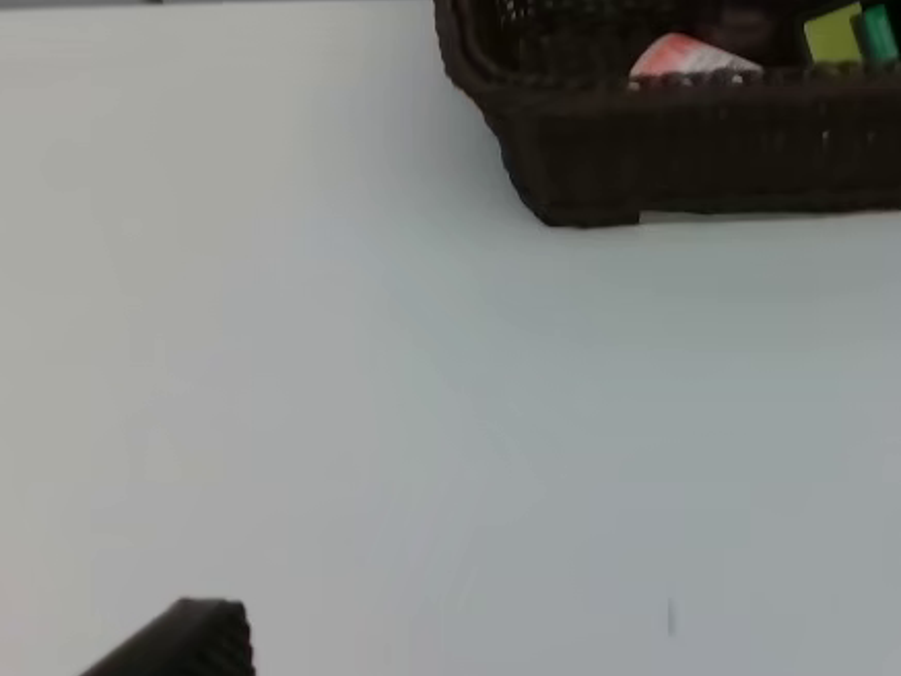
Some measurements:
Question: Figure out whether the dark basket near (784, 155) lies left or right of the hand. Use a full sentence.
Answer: To bring the tool in line with the dark basket near (784, 155), nudge it right.

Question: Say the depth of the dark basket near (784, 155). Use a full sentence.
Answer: The image puts the dark basket near (784, 155) at a depth of 21.1 inches.

